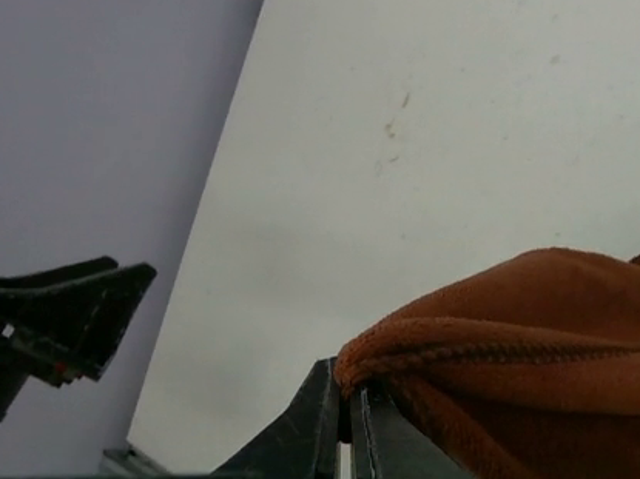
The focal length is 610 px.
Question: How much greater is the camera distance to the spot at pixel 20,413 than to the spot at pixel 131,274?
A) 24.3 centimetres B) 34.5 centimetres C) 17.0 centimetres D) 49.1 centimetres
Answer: B

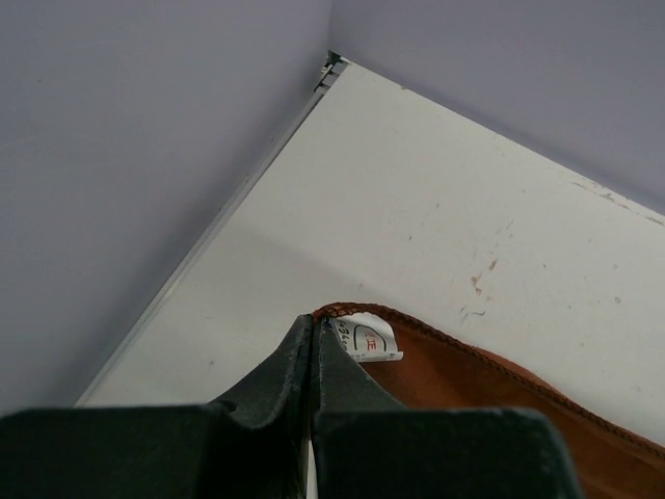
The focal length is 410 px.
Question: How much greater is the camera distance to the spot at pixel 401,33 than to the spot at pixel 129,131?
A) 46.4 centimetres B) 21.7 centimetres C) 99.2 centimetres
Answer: B

